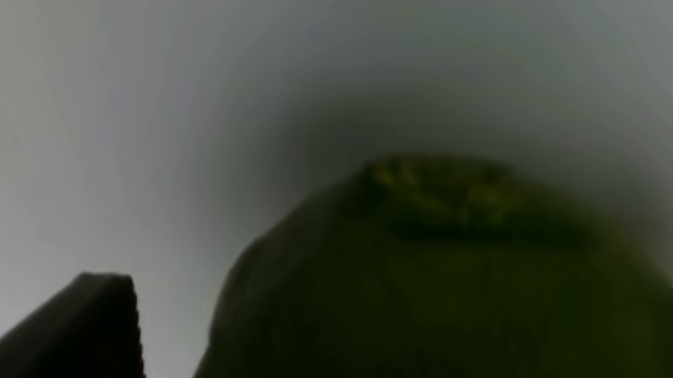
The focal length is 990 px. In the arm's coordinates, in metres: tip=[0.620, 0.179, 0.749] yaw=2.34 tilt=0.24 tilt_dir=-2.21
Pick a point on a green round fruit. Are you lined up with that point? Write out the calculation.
Green round fruit: at (452, 316)
Where the gripper would land: (446, 302)
Offset right in the picture ≈ 0.001 m
Offset up in the picture ≈ 0.007 m
Picture right, in the arm's axes = (cos(yaw), sin(yaw)) = (cos(2.34), sin(2.34)) = (-0.696, 0.718)
Picture up, in the arm's axes = (-sin(yaw), cos(yaw)) = (-0.718, -0.696)
Move = offset right · picture right + offset up · picture up = 0.001 · (-0.696, 0.718) + 0.007 · (-0.718, -0.696) = (-0.006, -0.004) m
New position = tip + move = (0.620, 0.179) + (-0.006, -0.004) = (0.614, 0.175) m
Length of the move = √((-0.006)² + (-0.004)²) = 0.007 m
Lined up (within 0.02 m)? 0.007 < 0.02, so yes
